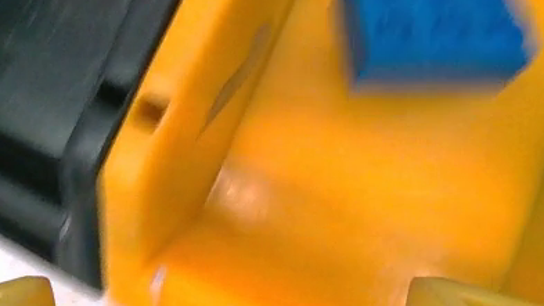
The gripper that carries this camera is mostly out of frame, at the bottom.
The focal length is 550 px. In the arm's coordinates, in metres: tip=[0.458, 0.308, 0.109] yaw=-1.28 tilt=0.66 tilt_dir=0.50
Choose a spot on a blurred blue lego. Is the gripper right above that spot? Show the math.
Blurred blue lego: at (435, 27)
Spot straight below the gripper: (271, 255)
Gap right in the picture ~ 0.051 m
Gap up in the picture ~ 0.066 m
Picture right, in the arm's axes = (cos(yaw), sin(yaw)) = (cos(-1.28), sin(-1.28)) = (0.287, -0.958)
Picture up, in the arm's axes = (-sin(yaw), cos(yaw)) = (0.958, 0.287)
Move = gap right * picture right + gap up * picture up = 0.051 * (0.287, -0.958) + 0.066 * (0.958, 0.287) = (0.078, -0.030) m
New position = tip + move = (0.458, 0.308) + (0.078, -0.030) = (0.536, 0.278) m
Distance to move = sqrt(0.078**2 + (-0.030)**2) = 0.084 m
Lined up (within 0.02 m)? 0.084 >= 0.02, so no
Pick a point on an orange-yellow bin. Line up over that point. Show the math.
Orange-yellow bin: at (201, 93)
Spot straight below the gripper: (271, 255)
Gap right in the picture ~ -0.010 m
Gap up in the picture ~ 0.042 m
Picture right, in the arm's axes = (cos(yaw), sin(yaw)) = (cos(-1.28), sin(-1.28)) = (0.287, -0.958)
Picture up, in the arm's axes = (-sin(yaw), cos(yaw)) = (0.958, 0.287)
Move = gap right * picture right + gap up * picture up = -0.010 * (0.287, -0.958) + 0.042 * (0.958, 0.287) = (0.037, 0.022) m
New position = tip + move = (0.458, 0.308) + (0.037, 0.022) = (0.495, 0.330) m
Distance to move = sqrt(0.037**2 + 0.022**2) = 0.043 m
Lined up to begin with (within 0.02 m)? 0.043 >= 0.02, so no
